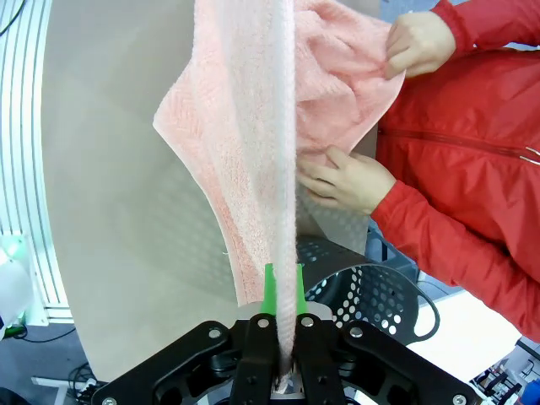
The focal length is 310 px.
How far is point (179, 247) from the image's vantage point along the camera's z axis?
50.2cm

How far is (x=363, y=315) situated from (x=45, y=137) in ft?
2.12

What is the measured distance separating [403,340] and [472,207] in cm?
24.0

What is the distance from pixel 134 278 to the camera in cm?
49.1

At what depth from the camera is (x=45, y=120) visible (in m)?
0.38

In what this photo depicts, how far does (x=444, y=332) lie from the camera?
2.744ft

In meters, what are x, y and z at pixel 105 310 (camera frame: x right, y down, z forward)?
(-0.309, 0.193, 0.489)

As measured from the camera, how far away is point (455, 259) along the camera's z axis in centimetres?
38.5

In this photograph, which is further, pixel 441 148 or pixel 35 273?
pixel 35 273

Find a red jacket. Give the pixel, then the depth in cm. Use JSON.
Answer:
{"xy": [473, 169], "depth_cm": 36.7}

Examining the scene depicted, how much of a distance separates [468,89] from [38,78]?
78.4cm

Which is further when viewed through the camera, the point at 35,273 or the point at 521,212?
the point at 35,273

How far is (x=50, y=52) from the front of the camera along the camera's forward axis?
34.9cm

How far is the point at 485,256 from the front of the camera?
1.203 ft

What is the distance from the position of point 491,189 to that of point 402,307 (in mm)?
237

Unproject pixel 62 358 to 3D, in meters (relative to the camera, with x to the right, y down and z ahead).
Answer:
(-1.295, 0.933, 1.402)

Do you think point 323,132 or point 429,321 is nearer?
point 323,132

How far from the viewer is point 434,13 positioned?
329mm
